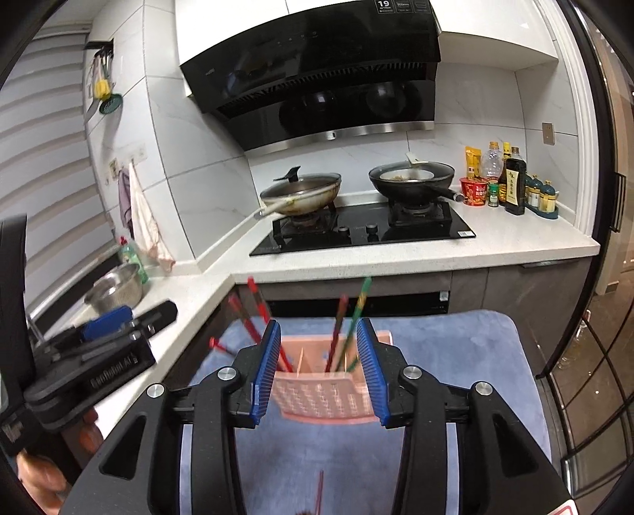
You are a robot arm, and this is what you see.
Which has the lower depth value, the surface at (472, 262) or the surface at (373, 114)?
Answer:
surface at (472, 262)
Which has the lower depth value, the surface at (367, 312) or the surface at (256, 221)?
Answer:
surface at (367, 312)
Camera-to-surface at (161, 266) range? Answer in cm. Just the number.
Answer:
80.2
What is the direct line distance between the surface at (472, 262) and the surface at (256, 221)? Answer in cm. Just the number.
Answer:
98.7
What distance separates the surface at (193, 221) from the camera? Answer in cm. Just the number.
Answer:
78.8
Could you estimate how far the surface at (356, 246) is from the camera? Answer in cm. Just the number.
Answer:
74.5
